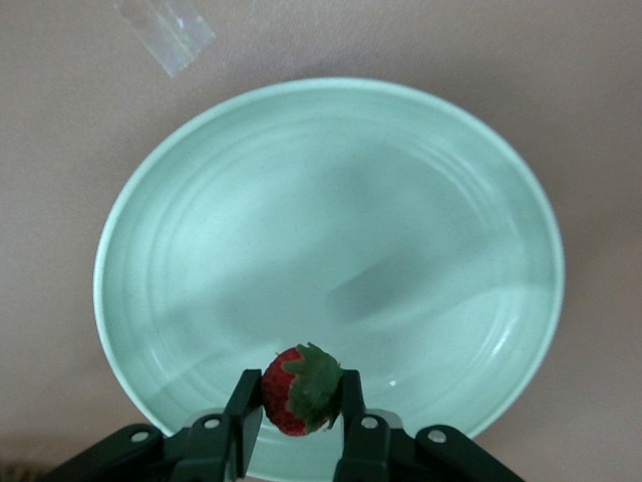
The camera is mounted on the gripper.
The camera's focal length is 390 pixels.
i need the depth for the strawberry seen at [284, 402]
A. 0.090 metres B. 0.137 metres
B.

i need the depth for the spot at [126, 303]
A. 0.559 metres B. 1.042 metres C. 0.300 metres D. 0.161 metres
D.

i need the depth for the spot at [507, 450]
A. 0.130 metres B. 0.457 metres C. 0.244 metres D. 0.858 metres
C.

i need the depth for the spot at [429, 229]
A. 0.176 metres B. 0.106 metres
A.

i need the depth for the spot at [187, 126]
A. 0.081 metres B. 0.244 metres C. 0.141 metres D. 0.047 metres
C.

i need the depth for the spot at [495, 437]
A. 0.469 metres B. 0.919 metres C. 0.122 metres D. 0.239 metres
D.

